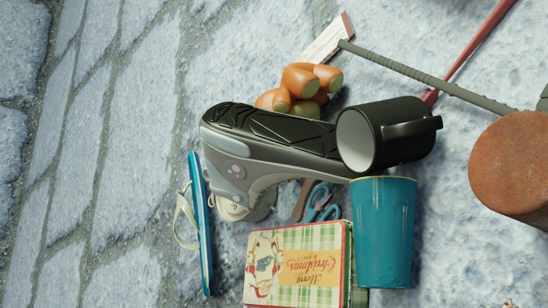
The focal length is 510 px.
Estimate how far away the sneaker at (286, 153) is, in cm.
70.4
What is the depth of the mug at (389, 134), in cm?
57.3
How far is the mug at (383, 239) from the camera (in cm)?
58.1
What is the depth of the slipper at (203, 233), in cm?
92.0
